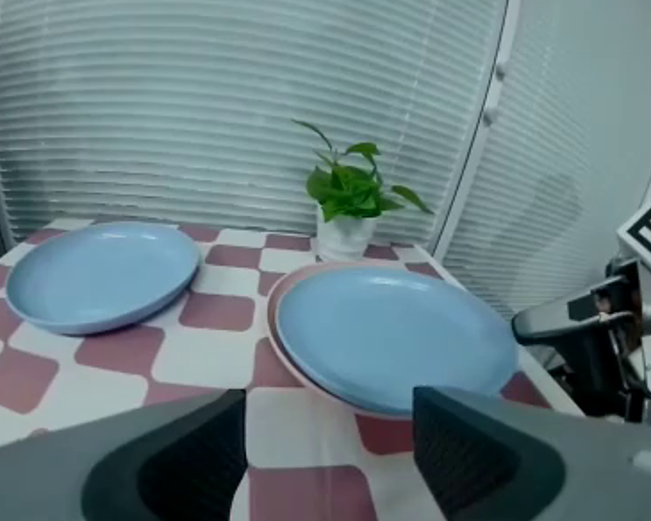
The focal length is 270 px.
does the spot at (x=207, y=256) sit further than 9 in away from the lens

Yes.

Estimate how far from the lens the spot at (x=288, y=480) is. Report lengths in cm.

15.9 cm.

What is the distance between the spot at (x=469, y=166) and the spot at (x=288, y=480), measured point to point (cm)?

64.8 cm.

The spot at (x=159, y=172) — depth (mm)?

469 mm.

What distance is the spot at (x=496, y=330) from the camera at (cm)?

26.3 cm.

